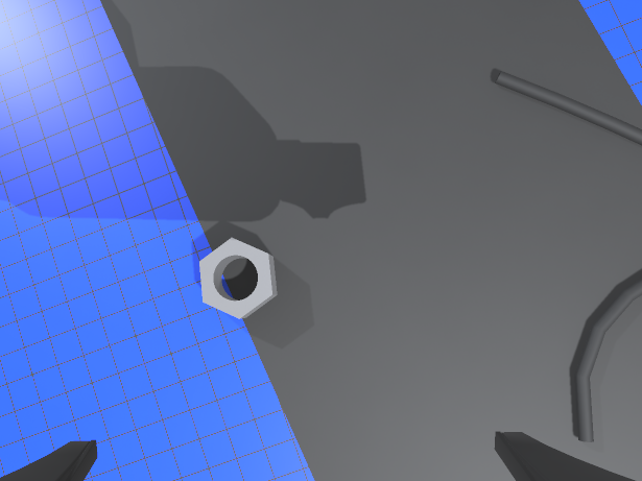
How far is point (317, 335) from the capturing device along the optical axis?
255mm

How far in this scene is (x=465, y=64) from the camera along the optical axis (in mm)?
266

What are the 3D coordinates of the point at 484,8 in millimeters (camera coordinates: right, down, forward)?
(78, -111, 268)

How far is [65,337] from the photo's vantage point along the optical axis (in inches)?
10.25

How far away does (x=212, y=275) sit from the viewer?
24.3 centimetres

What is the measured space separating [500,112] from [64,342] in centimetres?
23.9

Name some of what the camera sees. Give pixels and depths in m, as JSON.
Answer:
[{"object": "nut", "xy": [215, 274], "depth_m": 0.247}]

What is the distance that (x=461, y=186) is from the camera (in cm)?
25.9

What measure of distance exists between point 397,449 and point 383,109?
0.16 metres

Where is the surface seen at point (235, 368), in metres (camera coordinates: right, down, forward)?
(-0.041, 0.061, 0.255)

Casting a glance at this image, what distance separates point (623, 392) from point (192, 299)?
7.80 inches

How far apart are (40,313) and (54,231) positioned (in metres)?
0.04

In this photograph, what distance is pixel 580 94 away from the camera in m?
0.26

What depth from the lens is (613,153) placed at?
25.8 cm

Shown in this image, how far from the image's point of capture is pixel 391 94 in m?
0.27
